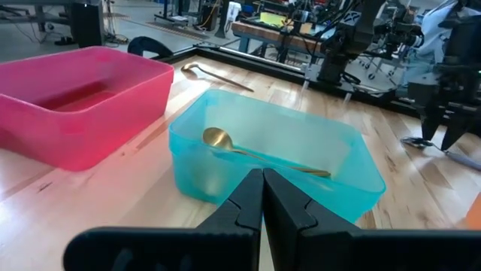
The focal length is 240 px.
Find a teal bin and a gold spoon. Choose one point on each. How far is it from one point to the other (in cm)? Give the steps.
Teal bin: at (299, 139), depth ≈ 30.9 cm
Gold spoon: at (216, 138), depth ≈ 29.7 cm
Difference across the image ≈ 10.4 cm
Depth difference = 30.9 - 29.7 = 1.2 cm
Total distance = sqrt(difference across the image^2 + depth difference^2) = sqrt(10.4^2 + 1.2^2) = 10.5 cm
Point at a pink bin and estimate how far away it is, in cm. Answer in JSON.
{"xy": [84, 96], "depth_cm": 34.9}
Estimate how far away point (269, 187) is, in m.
0.085
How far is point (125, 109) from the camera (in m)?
0.259
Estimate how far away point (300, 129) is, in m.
0.303
